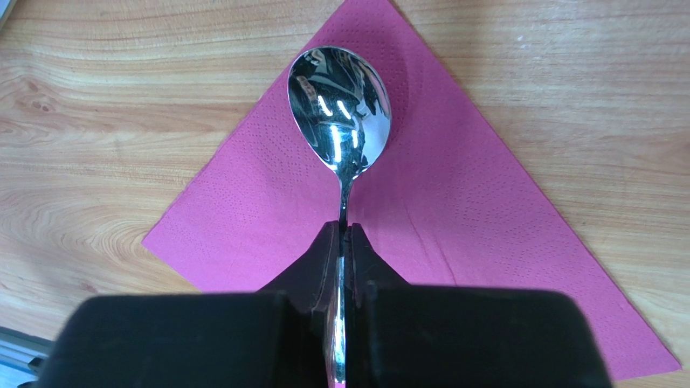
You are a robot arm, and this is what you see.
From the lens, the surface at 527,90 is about 10.9 centimetres away.
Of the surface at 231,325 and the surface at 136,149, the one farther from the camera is the surface at 136,149.
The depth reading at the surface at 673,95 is 9.8 centimetres.
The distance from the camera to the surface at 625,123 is 10.5 centimetres.
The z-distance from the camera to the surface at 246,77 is 13.6 centimetres.
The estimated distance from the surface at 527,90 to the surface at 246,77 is 10.1 centimetres.
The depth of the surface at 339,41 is 11.7 centimetres.
